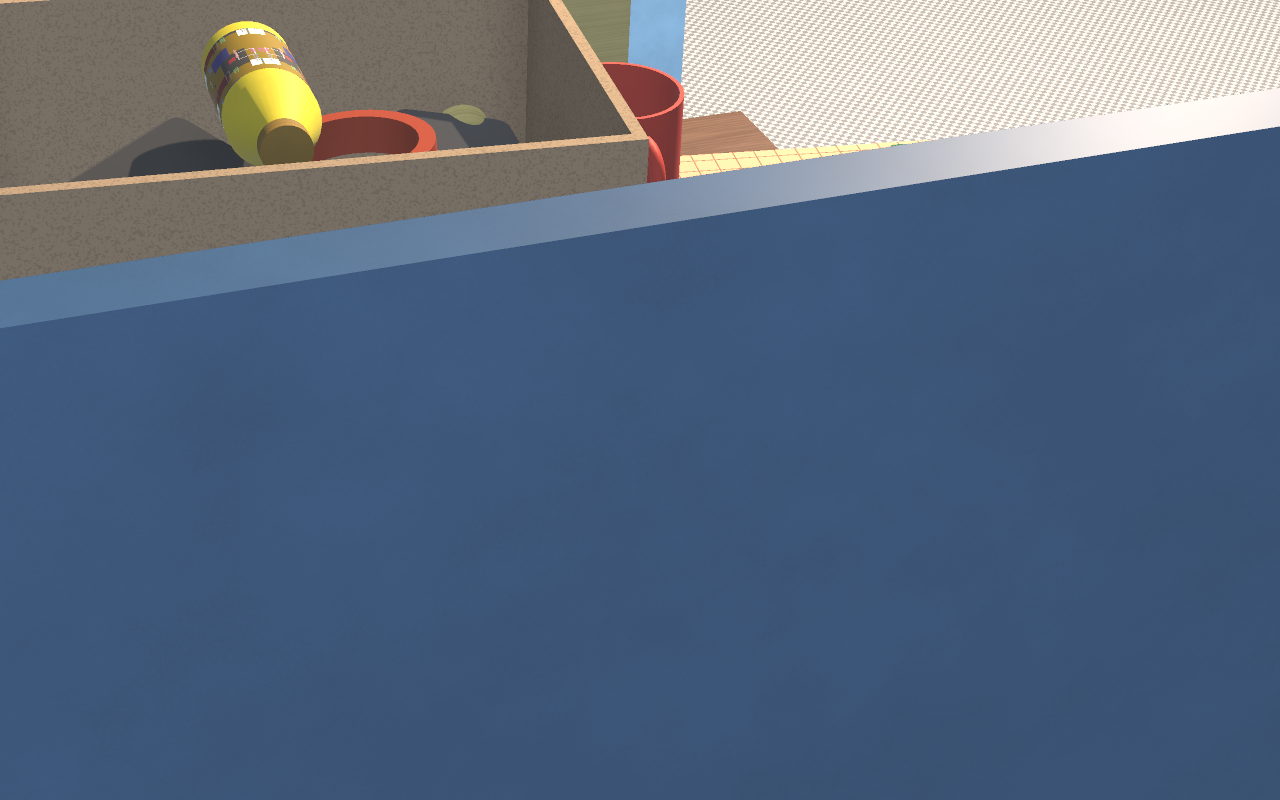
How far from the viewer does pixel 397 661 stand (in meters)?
0.575

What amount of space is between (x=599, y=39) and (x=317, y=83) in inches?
18.84

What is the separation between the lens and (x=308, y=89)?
130.7cm

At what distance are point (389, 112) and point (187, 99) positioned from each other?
16.0 centimetres

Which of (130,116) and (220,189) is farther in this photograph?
(130,116)

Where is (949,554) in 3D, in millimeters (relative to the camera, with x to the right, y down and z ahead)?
(86, 43, 632)

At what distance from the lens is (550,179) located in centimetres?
128.4

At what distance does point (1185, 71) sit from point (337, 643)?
10.656 ft

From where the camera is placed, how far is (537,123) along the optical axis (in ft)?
4.969

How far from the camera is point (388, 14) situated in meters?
1.477

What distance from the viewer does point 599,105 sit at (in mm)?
1354

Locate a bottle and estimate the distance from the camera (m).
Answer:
[261, 95], 1.286 m

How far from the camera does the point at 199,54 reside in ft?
4.777

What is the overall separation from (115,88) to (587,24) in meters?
0.555

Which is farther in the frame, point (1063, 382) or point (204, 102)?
point (204, 102)

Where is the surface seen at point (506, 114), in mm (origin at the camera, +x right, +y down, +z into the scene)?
(-90, -192, 1540)

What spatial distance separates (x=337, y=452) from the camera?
21.01 inches
